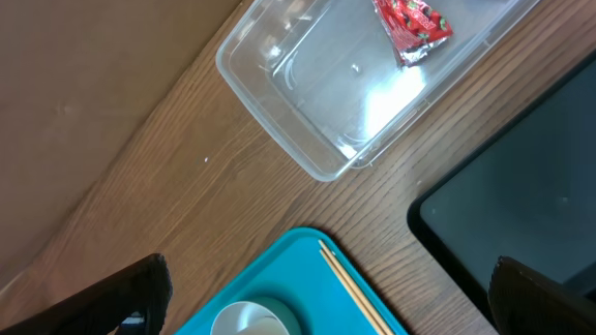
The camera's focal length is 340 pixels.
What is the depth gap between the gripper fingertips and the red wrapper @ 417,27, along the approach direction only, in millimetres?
The red wrapper @ 417,27 is 312 millimetres ahead.
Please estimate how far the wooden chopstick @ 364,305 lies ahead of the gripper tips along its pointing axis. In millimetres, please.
Estimated 217 millimetres.
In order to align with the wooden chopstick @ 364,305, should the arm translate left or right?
Pretty sure it's right.
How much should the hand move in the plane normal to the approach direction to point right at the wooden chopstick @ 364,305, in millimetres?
Move the gripper 42 millimetres to the right and 265 millimetres down.
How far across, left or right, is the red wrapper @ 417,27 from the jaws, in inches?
Roughly 3.7 inches to the right.
